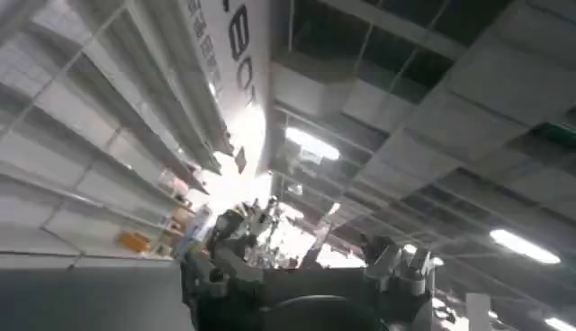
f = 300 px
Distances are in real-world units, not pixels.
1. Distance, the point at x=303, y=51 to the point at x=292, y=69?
about 1.1ft
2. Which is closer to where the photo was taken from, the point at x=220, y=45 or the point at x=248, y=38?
the point at x=220, y=45
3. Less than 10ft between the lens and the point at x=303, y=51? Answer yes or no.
no
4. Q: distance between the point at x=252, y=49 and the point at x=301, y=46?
about 3.6ft
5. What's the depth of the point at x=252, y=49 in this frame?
about 12.6ft
